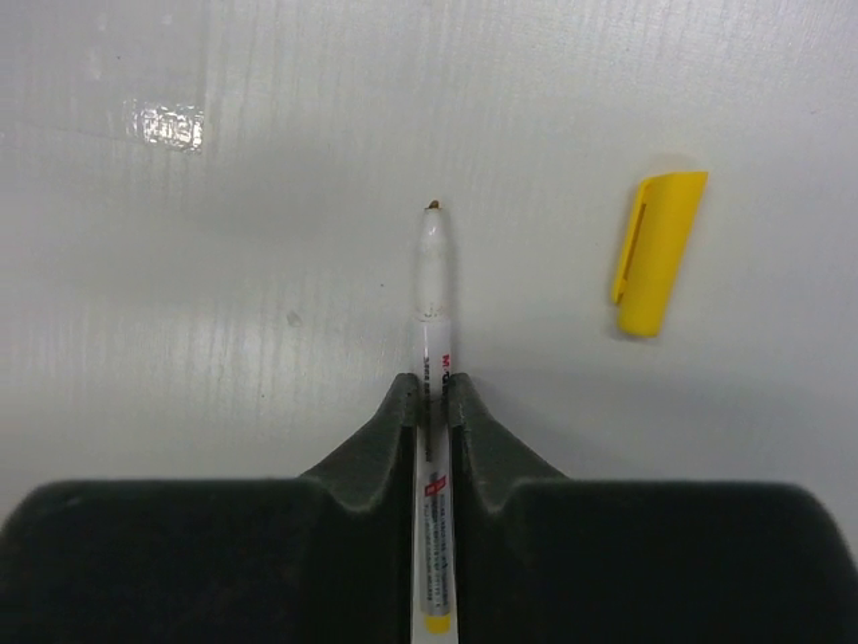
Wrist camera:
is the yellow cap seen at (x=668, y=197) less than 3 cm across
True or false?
true
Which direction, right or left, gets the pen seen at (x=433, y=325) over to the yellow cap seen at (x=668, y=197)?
right
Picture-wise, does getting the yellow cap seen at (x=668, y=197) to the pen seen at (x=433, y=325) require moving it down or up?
down
